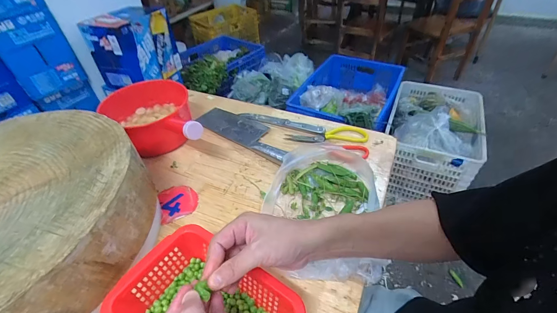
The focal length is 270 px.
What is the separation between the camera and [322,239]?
1.039 ft

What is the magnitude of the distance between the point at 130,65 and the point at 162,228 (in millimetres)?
937

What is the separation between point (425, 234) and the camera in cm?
34.2

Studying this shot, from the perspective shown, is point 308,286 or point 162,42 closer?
point 308,286

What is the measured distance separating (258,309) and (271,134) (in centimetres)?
41.3

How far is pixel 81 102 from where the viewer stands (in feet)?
4.27

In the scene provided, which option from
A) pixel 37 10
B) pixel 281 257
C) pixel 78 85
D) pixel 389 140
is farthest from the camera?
pixel 78 85

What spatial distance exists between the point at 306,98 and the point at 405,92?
55.5 cm

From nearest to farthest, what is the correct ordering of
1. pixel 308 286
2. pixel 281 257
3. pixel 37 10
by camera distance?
pixel 281 257 < pixel 308 286 < pixel 37 10

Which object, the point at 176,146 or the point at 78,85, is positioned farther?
the point at 78,85

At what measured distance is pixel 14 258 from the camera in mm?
316

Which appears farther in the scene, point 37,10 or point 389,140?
point 37,10

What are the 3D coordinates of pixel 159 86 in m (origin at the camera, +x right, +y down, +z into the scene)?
(-0.305, -0.180, 0.699)

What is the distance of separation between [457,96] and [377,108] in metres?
0.40

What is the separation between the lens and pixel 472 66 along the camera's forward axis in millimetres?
2062

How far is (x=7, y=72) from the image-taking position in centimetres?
100.6

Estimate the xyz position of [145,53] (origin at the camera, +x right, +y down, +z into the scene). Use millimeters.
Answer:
(-581, -451, 1198)

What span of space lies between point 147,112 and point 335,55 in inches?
49.14

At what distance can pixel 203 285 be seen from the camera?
11.32 inches

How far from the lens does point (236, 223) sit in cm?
32.4

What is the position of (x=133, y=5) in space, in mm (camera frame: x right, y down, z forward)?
(-672, -697, 1265)

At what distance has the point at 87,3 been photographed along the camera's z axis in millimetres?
1202

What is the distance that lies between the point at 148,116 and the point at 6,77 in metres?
0.75
